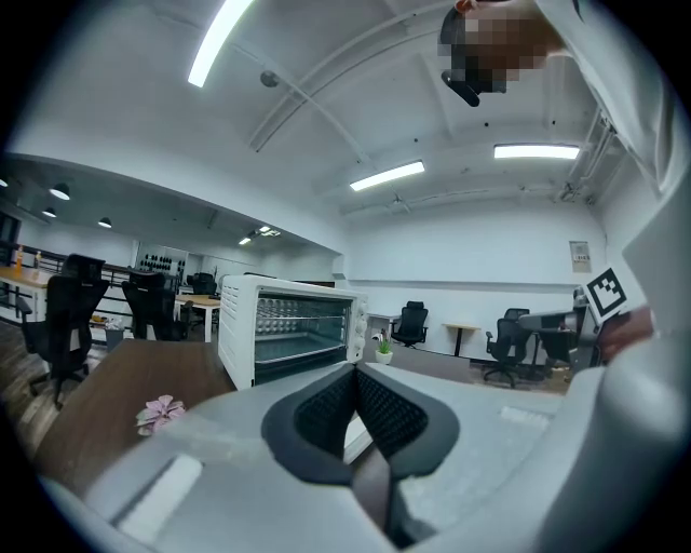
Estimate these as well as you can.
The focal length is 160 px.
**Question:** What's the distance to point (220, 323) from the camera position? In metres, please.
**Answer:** It's about 0.366 metres away.

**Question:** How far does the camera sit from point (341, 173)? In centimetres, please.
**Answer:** Maybe 292.9 centimetres.

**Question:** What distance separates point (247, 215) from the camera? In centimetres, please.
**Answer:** Estimated at 232.5 centimetres.

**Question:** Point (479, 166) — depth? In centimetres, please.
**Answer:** Roughly 187.5 centimetres.

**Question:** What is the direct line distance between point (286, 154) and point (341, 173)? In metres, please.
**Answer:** About 1.126 metres apart.

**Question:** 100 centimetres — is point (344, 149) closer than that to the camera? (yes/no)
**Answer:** no

